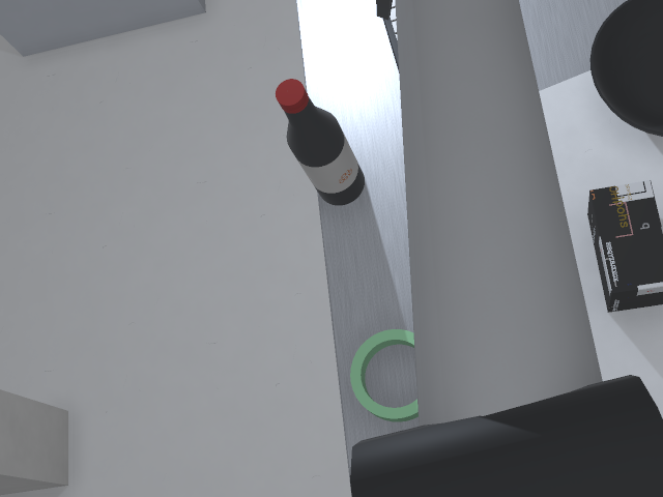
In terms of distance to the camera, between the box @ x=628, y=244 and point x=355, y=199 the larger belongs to point x=355, y=199.
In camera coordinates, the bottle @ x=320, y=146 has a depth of 95 cm.
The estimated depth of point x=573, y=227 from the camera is 101 cm.
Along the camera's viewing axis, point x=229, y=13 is 217 cm out.
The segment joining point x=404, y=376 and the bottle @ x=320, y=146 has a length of 27 cm.
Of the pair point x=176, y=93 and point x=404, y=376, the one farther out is point x=176, y=93.
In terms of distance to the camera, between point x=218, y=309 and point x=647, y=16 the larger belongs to point x=218, y=309.
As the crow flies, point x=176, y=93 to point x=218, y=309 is 56 cm.
